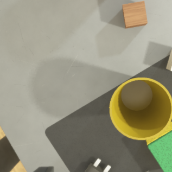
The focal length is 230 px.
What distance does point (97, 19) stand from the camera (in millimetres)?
399

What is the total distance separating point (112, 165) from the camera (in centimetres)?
43.8

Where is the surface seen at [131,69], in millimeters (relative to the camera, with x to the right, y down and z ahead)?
(82, -30, 404)

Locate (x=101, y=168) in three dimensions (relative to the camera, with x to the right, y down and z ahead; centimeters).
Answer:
(3.0, 15.5, 43.6)

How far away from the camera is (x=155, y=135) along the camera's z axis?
0.32 meters

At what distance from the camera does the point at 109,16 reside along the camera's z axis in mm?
395

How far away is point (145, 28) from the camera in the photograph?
0.39m

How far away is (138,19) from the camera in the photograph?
1.165 ft

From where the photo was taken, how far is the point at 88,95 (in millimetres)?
424

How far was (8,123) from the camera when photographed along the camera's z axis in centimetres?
45.5

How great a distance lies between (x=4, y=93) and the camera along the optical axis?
447 millimetres
